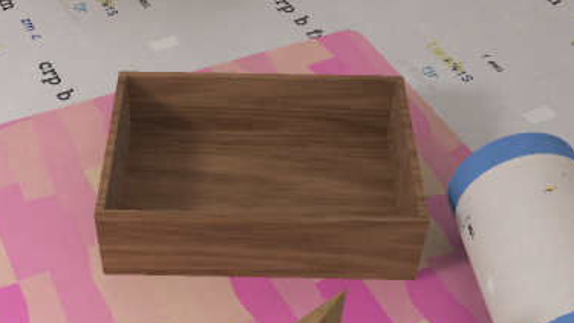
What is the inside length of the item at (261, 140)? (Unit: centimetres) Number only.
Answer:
14.8
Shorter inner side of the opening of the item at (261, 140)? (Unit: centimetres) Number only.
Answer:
10.1
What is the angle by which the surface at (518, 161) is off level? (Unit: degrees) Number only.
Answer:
18
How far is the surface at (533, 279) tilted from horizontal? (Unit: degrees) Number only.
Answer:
44
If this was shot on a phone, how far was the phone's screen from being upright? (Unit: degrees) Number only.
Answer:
43
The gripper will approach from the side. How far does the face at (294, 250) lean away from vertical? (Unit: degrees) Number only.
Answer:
0
